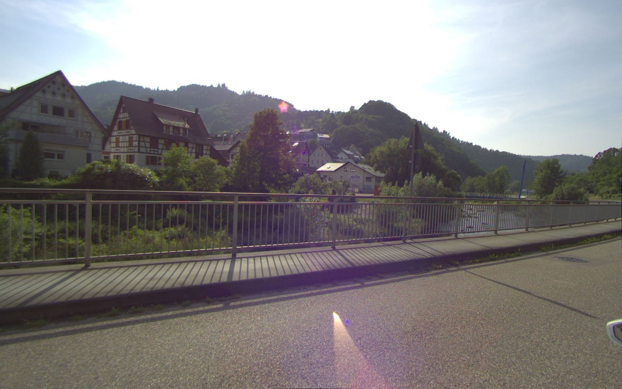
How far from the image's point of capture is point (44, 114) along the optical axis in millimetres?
37847

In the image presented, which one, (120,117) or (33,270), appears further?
(120,117)

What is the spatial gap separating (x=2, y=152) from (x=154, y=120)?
2299 centimetres

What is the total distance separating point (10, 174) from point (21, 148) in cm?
570

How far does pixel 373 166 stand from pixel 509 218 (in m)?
67.0

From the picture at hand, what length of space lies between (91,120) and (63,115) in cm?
301

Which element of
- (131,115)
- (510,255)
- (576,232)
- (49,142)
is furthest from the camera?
(131,115)

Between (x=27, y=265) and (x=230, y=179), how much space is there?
2237 centimetres

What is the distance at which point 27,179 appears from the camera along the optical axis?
31.3 m

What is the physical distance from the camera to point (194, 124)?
58.3 m

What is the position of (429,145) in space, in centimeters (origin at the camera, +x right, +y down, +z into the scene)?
(2680, -1147, 7386)

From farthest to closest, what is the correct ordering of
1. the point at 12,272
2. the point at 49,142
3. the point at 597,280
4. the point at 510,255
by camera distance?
the point at 49,142 > the point at 12,272 > the point at 510,255 > the point at 597,280

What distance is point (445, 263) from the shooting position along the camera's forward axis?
7.20m

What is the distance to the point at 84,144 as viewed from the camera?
37.9 m

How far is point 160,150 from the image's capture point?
167ft

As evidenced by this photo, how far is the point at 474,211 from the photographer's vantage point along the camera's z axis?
35.1 ft

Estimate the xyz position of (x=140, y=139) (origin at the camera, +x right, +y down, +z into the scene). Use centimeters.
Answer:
(-2616, -830, 4827)

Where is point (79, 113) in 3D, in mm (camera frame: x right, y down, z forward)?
(-29857, -10166, 40786)

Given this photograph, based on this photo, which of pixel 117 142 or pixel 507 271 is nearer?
pixel 507 271

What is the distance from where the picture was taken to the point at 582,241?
11.5m

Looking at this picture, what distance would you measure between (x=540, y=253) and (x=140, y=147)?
51.8 metres

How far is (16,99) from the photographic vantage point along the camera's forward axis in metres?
37.9

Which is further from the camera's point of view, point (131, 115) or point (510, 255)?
point (131, 115)
